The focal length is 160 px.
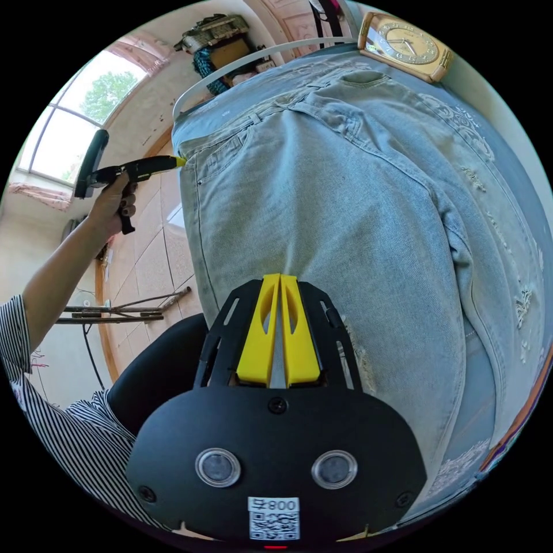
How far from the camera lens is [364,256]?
6.55 inches

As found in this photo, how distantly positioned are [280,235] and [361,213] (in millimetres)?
105

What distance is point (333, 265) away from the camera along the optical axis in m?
0.178

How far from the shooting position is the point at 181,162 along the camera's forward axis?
10.24 inches

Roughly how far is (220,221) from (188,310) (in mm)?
971

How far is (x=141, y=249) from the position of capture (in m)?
1.326

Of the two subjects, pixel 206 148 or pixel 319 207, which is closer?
pixel 319 207

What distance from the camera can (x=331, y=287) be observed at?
17.8 centimetres

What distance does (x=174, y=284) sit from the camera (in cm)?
107.1

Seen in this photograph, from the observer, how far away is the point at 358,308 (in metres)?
0.167

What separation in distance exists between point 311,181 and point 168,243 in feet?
4.508

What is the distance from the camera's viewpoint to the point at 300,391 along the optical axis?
4.9 centimetres

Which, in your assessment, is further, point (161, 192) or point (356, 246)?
point (161, 192)

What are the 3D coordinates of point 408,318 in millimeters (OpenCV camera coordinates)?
(145, 41, 146)

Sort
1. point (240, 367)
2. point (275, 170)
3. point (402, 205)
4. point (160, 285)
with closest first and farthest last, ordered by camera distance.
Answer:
point (240, 367) → point (402, 205) → point (275, 170) → point (160, 285)

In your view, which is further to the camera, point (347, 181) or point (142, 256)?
point (142, 256)

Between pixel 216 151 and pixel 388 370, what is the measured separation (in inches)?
18.41

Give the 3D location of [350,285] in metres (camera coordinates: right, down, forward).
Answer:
(0.079, 0.004, 0.171)

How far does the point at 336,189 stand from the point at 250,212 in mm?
121

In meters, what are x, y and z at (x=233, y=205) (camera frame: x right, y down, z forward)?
(-0.071, -0.116, 0.224)

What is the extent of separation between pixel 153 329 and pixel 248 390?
1610 millimetres

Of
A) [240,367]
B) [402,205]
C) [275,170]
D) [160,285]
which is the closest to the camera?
[240,367]

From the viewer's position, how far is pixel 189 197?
25.7 cm
